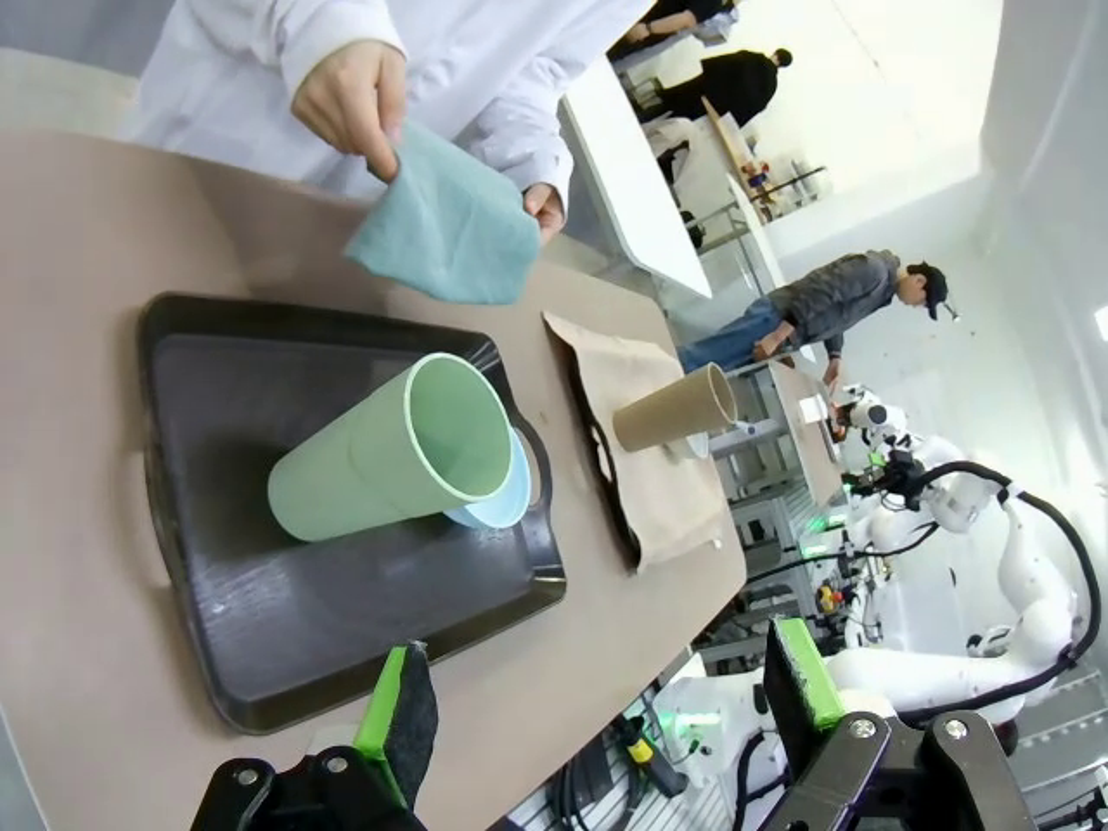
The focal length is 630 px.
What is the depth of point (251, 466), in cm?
39.9
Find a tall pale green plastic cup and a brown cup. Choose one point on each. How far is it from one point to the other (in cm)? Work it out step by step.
Tall pale green plastic cup: pixel (378, 468), depth ≈ 32.8 cm
Brown cup: pixel (698, 402), depth ≈ 80.0 cm
Gap in the image plane ≈ 28.6 cm
Depth gap = 80.0 − 32.8 = 47.2 cm
Straight-line distance = √(gap in the image plane² + depth gap²) = √(28.6² + 47.2²) = 55.2 cm
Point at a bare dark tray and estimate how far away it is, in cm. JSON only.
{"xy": [295, 622], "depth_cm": 38.7}
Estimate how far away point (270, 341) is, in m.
0.446
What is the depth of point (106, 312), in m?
0.334
